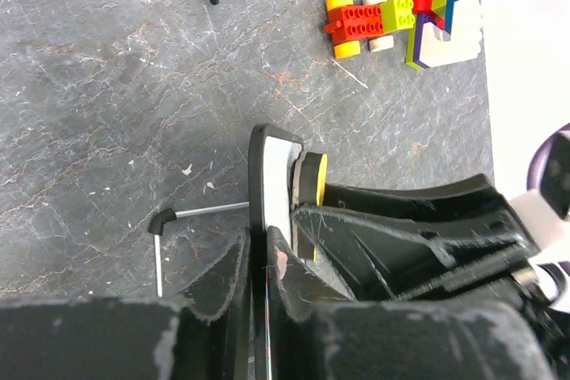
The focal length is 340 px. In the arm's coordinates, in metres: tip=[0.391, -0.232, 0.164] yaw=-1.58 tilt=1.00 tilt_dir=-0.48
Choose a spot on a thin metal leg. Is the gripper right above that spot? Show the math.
Thin metal leg: pixel (156, 237)
Where the gripper would land: (151, 209)
Error right in the picture ≈ 0.004 m
Error up in the picture ≈ -0.022 m
Picture right, in the arm's axes = (cos(yaw), sin(yaw)) = (cos(-1.58), sin(-1.58)) = (-0.009, -1.000)
Picture up, in the arm's axes = (-sin(yaw), cos(yaw)) = (1.000, -0.009)
Move = error right × picture right + error up × picture up = 0.004 × (-0.009, -1.000) + (-0.022) × (1.000, -0.009) = (-0.022, -0.004) m
New position = tip + move = (0.391, -0.232) + (-0.022, -0.004) = (0.369, -0.236) m
Distance to move = √((-0.022)² + (-0.004)²) = 0.022 m
Lined up (within 0.02 m)? 0.022 ≥ 0.02, so no
